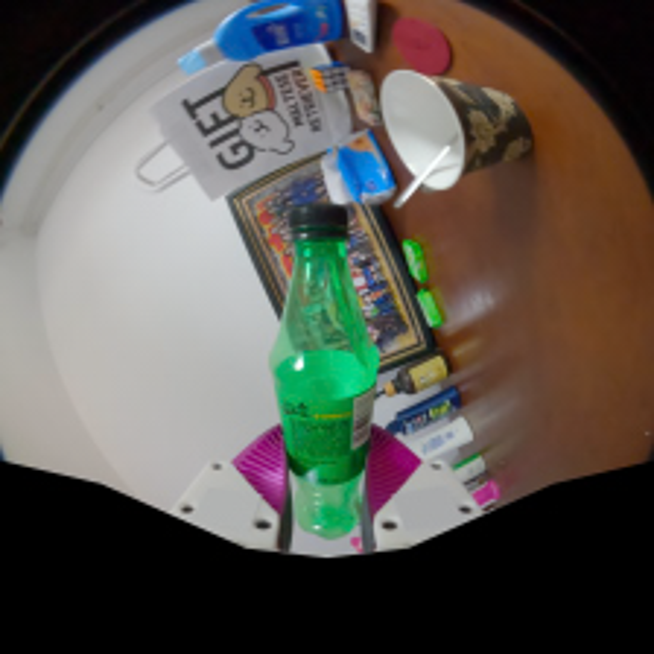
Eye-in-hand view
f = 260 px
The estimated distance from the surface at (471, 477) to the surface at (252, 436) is 0.703 metres.
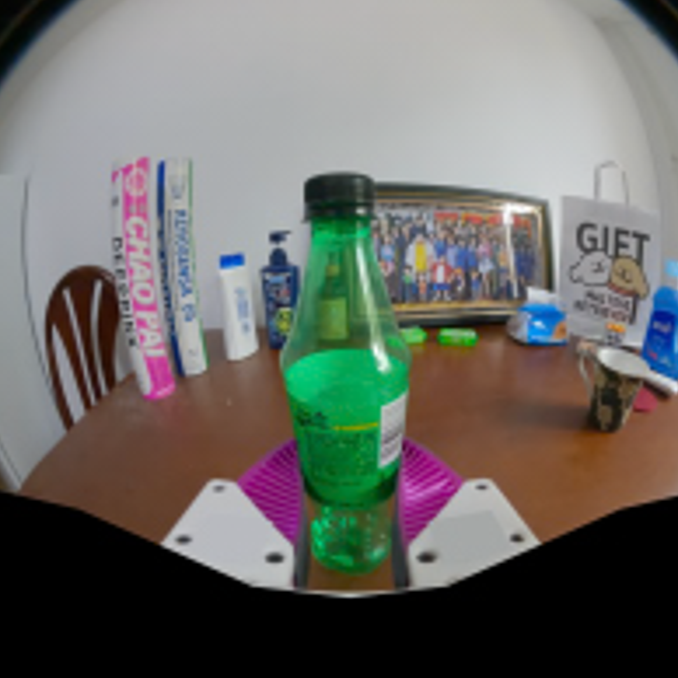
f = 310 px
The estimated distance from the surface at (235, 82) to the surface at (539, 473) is 1.037 metres.
